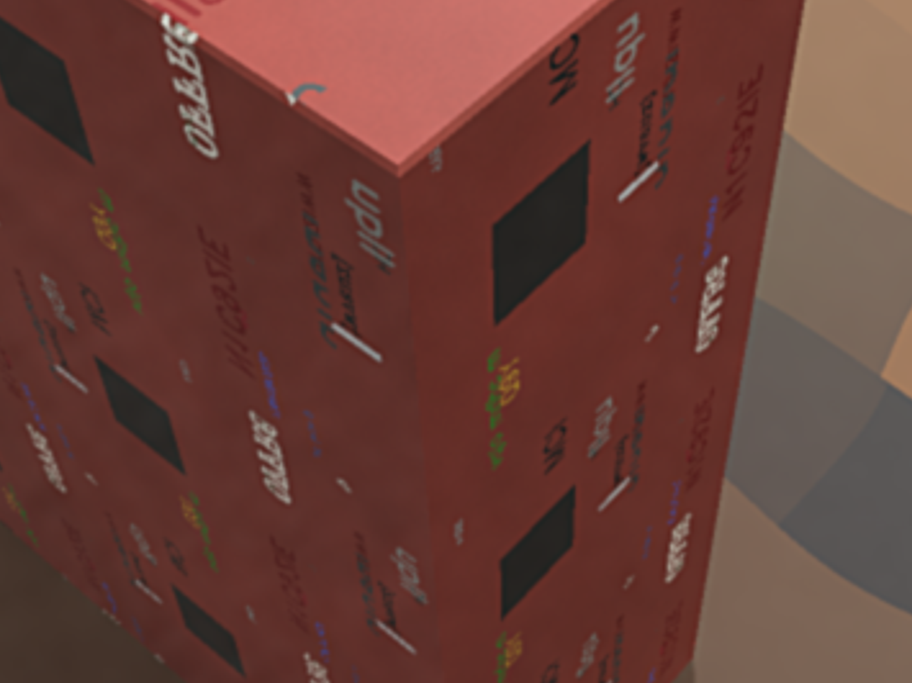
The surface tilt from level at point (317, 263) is 90 deg.
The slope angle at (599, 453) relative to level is 90 deg.
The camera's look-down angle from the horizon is 53 deg.
